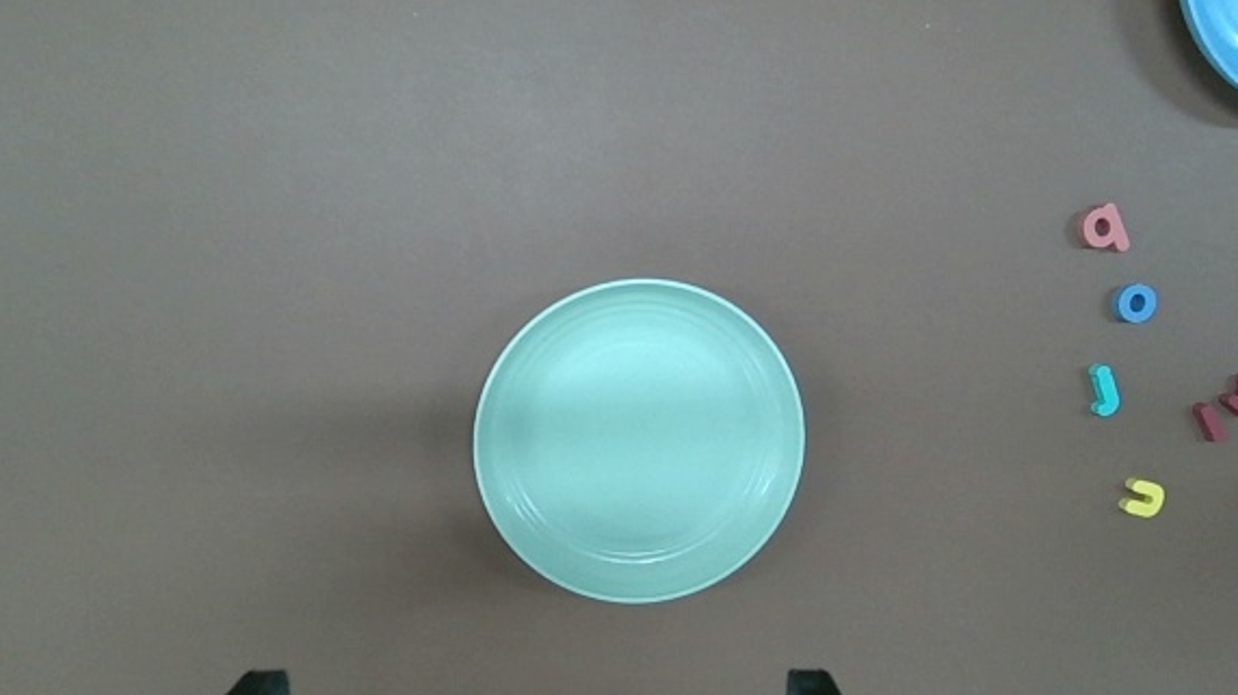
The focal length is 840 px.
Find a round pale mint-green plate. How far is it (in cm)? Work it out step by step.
Position in the image: (637, 438)
Edge pixels: (475, 441), (804, 441)
Span in pixels = 804 - 475 = 329 px
Actual span ~ 19.6 cm
Distance = focal length * actual span / span in pixels = 840 * 19.6 / 329 = 50.0 cm
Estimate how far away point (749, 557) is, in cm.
54.2
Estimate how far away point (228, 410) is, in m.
0.501
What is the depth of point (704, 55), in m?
0.491
